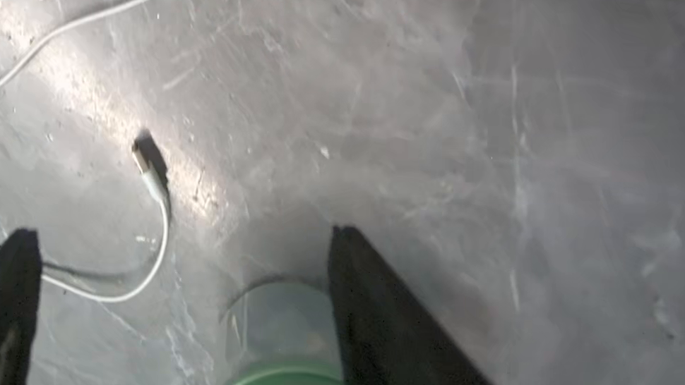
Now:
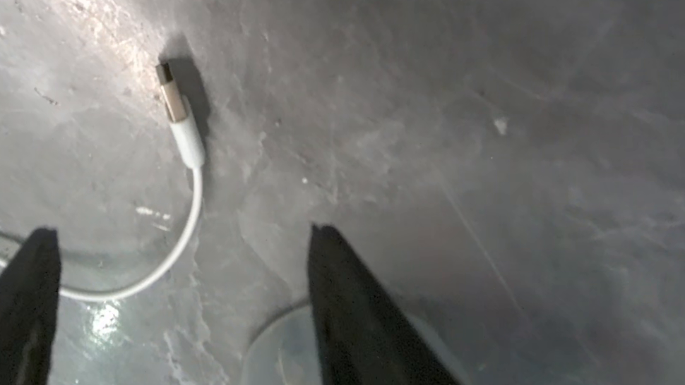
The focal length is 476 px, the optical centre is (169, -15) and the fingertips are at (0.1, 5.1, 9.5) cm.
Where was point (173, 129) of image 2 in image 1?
[144, 180]
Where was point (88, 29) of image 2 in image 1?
[95, 130]
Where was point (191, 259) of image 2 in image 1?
[173, 269]
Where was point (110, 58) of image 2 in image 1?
[108, 144]
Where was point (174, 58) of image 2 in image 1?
[141, 140]
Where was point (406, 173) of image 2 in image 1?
[283, 190]
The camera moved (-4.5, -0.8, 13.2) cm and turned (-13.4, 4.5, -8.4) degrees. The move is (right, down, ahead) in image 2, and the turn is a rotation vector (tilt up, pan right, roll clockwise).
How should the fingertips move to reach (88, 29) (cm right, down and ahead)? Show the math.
Match in image 1: (95, 130)
Lens distortion: small
With the camera's turn undone = (95, 130) rotated by (13.4, -4.5, 8.4) degrees = (48, 2)
Shift in x = 48 - 88 = -40 px
Pixels from centre = 48 - 169 = -121 px
Depth = (focal length * move right - pixels from centre * move ahead) / shift = (476 * (-4.5) - (-121) * 13.2) / (-40) = (-2142 - (-1597.2)) / (-40) = -544.8 / (-40) = 13.6 cm
Right of the camera = (x - centre x) * depth / focal length = (88 - 169) * 13.6 / 476 = -2.3 cm
Down from the camera = (y - centre y) * depth / focal length = (29 - (-15)) * 13.6 / 476 = 1.3 cm
Offset = (right, down, depth) - fingertips = (-2.3, 1.3, 13.6) - (0.1, 5.1, 9.5) = (-2.4, -3.8, 4.1) cm
Between the fingers? no
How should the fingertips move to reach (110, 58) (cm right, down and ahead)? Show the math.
Match in image 1: (108, 144)
Lens distortion: small
With the camera's turn undone = (108, 144) rotated by (13.4, -4.5, 8.4) degrees = (59, 16)
Shift in x = 59 - 110 = -51 px
Pixels from centre = 59 - 169 = -110 px
Depth = (focal length * move right - pixels from centre * move ahead) / shift = (476 * (-4.5) - (-110) * 13.2) / (-51) = (-2142 - (-1452)) / (-51) = -690 / (-51) = 13.5 cm
Right of the camera ~ -1.7 cm
Down from the camera ~ 1.9 cm
Offset = (right, down, depth) - fingertips = (-1.7, 1.9, 13.5) - (0.1, 5.1, 9.5) = (-1.8, -3.2, 4.0) cm
Between the fingers? no
